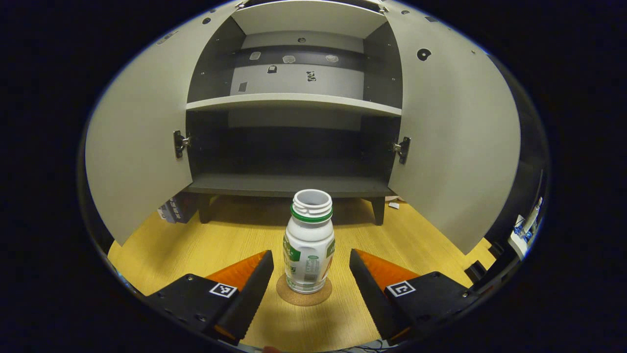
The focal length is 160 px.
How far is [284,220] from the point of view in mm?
374

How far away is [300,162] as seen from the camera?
44.5cm

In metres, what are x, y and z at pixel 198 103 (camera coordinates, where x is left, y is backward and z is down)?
(0.215, -0.203, -0.161)

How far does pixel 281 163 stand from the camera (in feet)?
1.36

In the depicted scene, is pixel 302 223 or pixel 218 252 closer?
pixel 302 223

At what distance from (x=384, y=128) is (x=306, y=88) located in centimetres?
31.4

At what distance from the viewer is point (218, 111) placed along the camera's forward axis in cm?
33.3

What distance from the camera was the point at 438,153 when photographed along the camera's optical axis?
184 millimetres

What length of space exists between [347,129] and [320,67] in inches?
11.26

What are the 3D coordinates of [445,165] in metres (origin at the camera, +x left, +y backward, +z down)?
(-0.200, -0.172, -0.022)

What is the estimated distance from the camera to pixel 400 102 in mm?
277

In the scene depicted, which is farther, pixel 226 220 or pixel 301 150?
pixel 301 150

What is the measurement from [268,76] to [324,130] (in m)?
0.31

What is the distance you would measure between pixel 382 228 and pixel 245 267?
35.5 centimetres

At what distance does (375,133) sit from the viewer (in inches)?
15.37

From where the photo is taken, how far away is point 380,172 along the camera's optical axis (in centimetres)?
37.4

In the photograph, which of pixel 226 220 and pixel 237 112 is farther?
pixel 237 112
